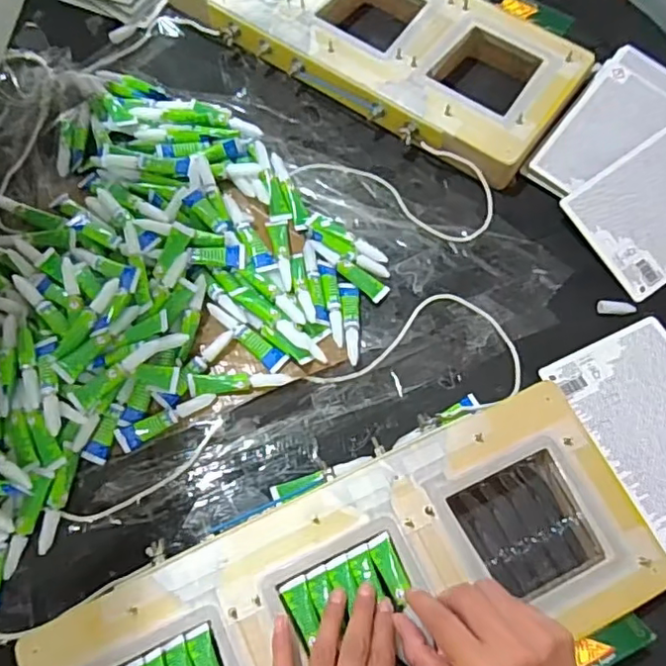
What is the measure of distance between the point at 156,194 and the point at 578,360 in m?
0.392

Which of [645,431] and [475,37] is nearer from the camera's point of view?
[645,431]

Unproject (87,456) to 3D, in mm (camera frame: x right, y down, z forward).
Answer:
(-192, 98, 466)

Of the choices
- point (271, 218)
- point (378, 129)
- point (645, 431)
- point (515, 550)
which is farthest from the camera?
point (378, 129)

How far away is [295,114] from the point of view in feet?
2.035

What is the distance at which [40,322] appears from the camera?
1.639 ft

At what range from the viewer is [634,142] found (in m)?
0.562

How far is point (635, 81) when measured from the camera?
58.5cm

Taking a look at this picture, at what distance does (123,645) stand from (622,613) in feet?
1.110

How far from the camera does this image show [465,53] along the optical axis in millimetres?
629

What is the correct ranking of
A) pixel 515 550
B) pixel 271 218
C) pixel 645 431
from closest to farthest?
pixel 515 550, pixel 645 431, pixel 271 218

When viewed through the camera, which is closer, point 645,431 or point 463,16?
point 645,431

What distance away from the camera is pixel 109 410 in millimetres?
478

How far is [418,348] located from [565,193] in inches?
8.12

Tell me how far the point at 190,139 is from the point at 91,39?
7.74 inches

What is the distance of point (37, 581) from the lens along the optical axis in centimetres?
43.7

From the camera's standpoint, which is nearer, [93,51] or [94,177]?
[94,177]

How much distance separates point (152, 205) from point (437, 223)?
25.7 centimetres

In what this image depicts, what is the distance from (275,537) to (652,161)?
47.2 cm

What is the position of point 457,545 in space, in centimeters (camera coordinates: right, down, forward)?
(8.9, 15.1, 41.2)

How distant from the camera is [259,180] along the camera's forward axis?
22.03 inches

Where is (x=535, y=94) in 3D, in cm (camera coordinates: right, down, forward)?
(19.0, -22.2, 57.0)

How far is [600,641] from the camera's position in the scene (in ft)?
1.253
